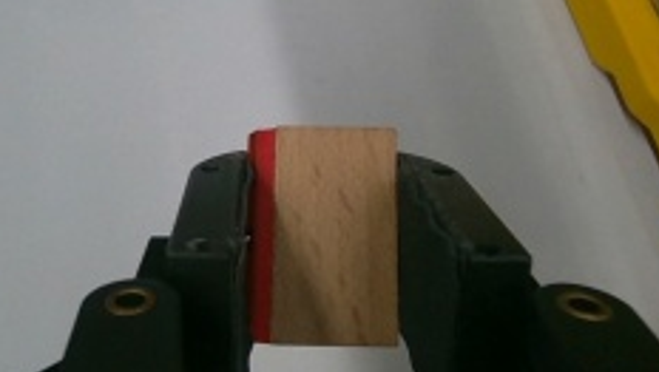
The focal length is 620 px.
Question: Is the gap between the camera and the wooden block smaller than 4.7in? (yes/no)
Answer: yes

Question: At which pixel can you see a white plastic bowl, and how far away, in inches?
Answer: This image doesn't seem to have a white plastic bowl in it.

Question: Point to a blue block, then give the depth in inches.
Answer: I can't answer that: there isn't a blue block in the photo.

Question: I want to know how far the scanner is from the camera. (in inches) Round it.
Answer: I don't see the scanner anywhere in the frame.

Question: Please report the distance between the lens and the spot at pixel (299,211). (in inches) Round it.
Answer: 3in, roughly.

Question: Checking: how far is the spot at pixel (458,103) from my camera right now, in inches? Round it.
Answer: Looks like 10in.

